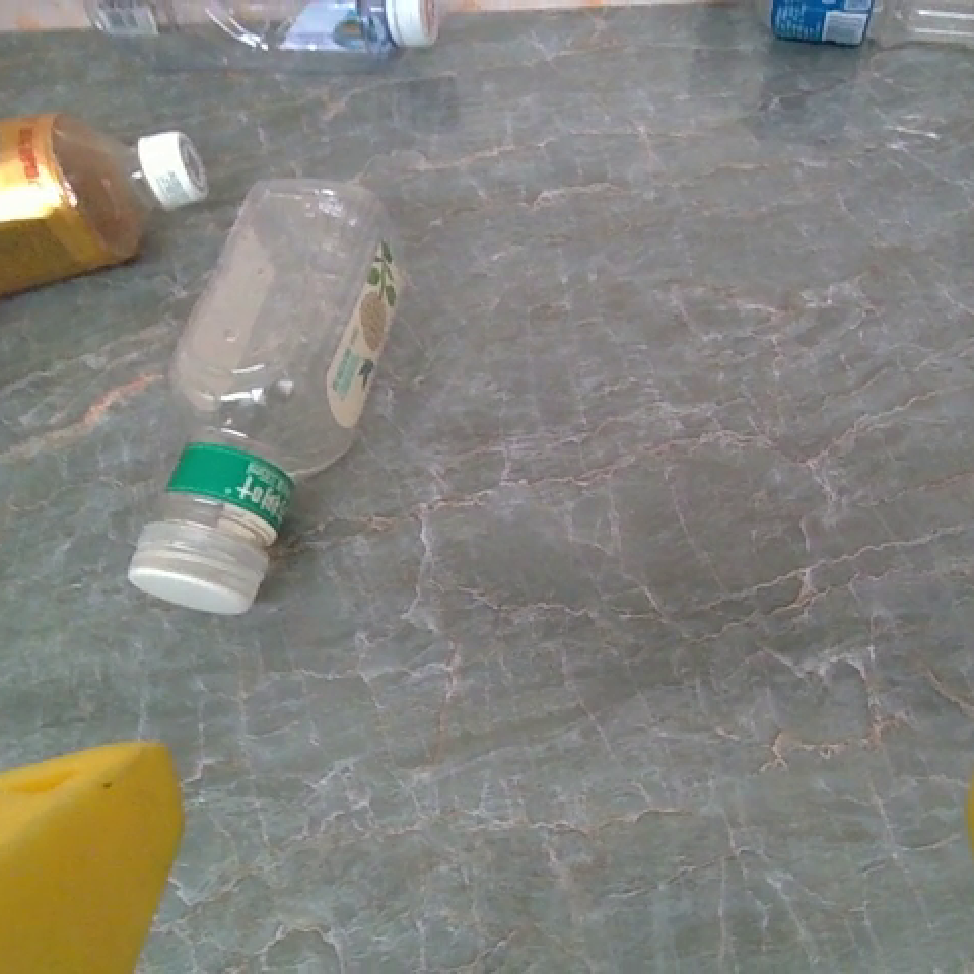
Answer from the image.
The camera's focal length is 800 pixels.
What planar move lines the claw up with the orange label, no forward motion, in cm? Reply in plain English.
To aim the arm at the orange label, jog it 23.7 cm left and 2.4 cm up.
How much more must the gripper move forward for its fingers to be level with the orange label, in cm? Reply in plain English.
Ignoring sideways offset, the orange label is ahead of the fingertips along the tool axis by 27.1 cm.
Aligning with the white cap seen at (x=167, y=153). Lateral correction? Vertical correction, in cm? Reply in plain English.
To center the white cap seen at (x=167, y=153) on the tool axis, the gripper moves 17.6 cm left and 5.1 cm up.
